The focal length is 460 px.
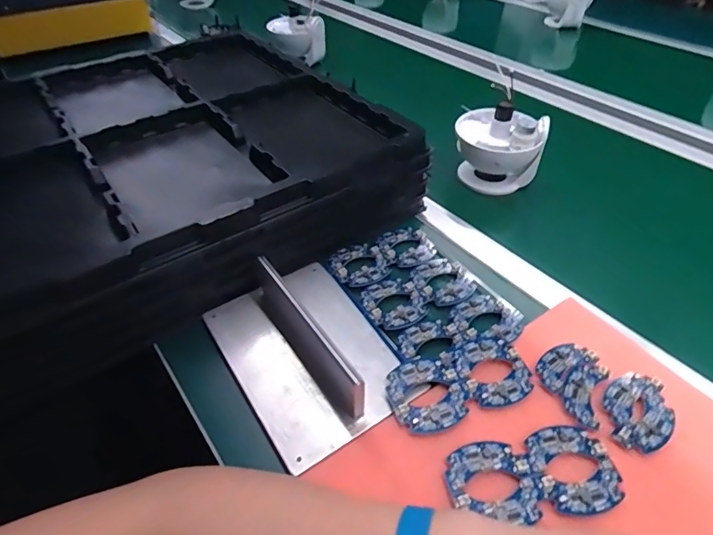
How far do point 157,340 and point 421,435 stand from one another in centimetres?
26.9

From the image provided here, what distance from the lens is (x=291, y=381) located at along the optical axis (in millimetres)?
408

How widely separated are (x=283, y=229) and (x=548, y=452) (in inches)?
12.37

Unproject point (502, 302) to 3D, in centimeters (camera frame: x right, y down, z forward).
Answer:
(15.4, 3.7, 48.1)

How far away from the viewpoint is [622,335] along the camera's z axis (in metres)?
0.436

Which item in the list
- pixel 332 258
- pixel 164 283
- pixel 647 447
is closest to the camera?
pixel 647 447

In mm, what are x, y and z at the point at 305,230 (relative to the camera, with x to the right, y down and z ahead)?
(-55, -40, 497)

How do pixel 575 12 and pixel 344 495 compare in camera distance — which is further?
pixel 575 12

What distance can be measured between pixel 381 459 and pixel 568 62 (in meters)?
1.266

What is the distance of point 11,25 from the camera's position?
0.863 meters

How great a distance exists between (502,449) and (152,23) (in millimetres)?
1171

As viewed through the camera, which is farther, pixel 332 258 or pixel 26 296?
pixel 332 258

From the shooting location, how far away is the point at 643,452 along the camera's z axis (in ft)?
1.174

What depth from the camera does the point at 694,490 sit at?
1.112 feet

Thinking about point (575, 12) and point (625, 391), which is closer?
point (625, 391)

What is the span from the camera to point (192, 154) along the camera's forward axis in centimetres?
53.6

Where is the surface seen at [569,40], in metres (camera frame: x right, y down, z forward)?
(0.555, -0.592, 1.195)

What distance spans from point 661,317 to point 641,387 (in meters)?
0.301

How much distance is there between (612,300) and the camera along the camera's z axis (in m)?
0.655

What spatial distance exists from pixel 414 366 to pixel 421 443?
0.066 metres

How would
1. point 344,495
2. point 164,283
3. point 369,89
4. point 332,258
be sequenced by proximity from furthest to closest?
point 369,89 → point 332,258 → point 164,283 → point 344,495

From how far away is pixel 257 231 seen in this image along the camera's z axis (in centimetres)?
45.5

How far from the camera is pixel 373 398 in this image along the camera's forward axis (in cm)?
39.7
